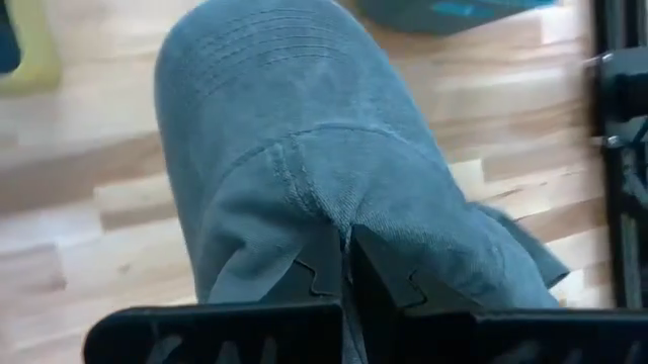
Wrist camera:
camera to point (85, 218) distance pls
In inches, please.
11.7
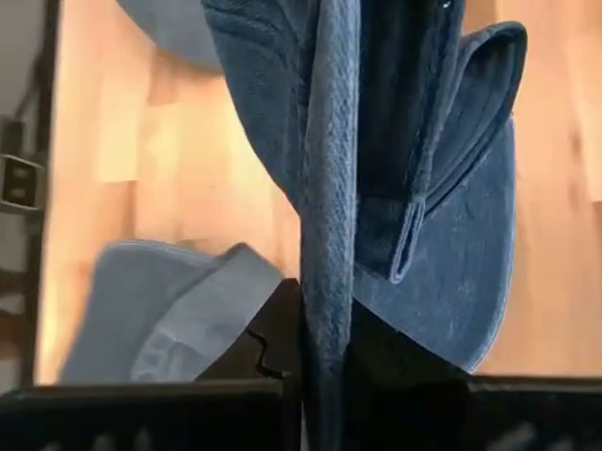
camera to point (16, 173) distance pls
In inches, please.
13.4
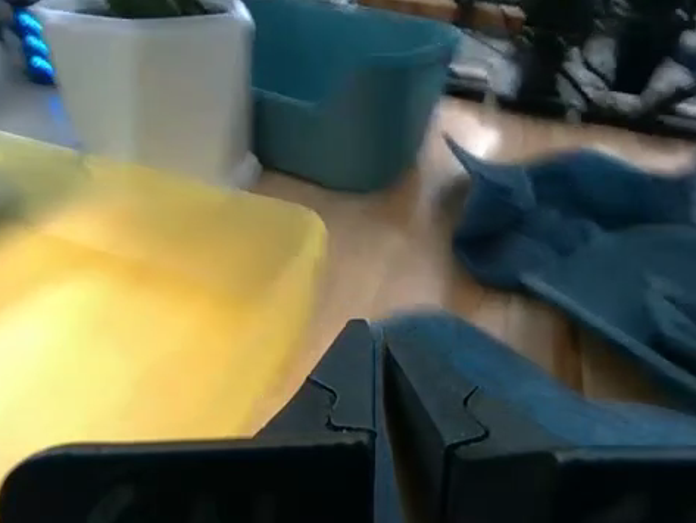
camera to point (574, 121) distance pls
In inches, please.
25.9
